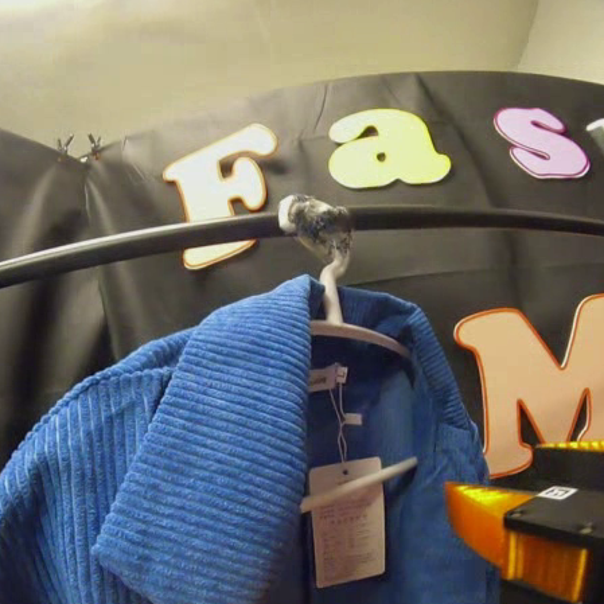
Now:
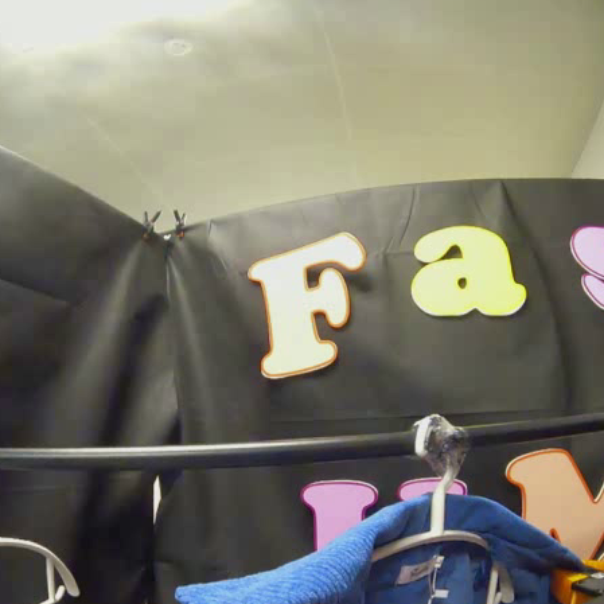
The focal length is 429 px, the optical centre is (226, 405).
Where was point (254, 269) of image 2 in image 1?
[169, 170]
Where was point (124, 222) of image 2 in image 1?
[35, 149]
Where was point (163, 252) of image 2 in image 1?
[80, 173]
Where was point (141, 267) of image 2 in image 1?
[57, 186]
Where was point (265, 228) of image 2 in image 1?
[178, 134]
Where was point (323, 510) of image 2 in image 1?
hidden
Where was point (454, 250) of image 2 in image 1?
[369, 130]
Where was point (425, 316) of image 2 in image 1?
[345, 190]
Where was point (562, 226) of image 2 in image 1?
[484, 108]
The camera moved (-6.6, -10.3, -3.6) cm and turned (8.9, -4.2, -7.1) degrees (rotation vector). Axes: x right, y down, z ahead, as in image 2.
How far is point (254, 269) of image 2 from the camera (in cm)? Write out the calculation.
Same point in image 1: (169, 170)
Lens distortion: too large to triangulate
Estimated depth: about 90.2 cm
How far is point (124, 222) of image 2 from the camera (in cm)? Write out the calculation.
Same point in image 1: (35, 149)
Lens distortion: too large to triangulate
Estimated depth: about 90.7 cm
